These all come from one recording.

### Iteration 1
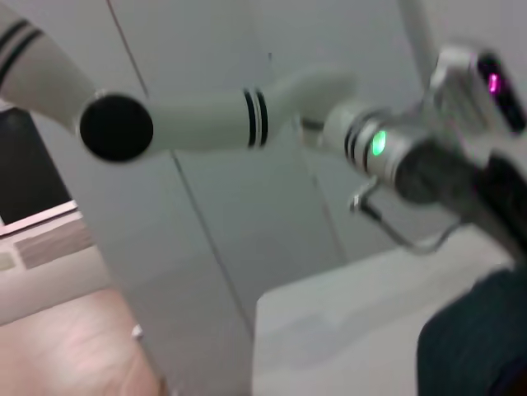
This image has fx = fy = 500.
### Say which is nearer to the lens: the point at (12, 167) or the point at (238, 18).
point at (238, 18)


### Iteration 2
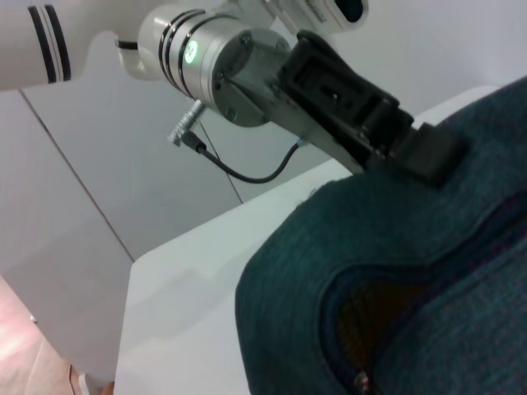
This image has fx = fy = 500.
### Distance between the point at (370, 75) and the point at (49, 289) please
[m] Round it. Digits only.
1.2

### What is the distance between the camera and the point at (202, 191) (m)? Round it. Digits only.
1.6

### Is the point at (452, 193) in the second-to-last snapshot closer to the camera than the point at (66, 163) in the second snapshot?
Yep.

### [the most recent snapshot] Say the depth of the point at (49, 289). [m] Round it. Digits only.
1.6

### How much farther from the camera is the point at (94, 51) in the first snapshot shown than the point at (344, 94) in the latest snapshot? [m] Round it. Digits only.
1.3

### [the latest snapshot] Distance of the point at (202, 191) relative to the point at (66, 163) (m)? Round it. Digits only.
0.4

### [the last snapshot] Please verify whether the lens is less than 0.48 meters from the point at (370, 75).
Nope.

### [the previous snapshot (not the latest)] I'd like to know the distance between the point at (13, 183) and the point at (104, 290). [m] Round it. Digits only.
1.3

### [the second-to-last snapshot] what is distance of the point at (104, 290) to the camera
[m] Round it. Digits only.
3.7

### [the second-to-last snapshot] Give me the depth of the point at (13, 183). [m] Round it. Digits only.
4.2

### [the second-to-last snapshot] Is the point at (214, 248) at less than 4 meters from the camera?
Yep.

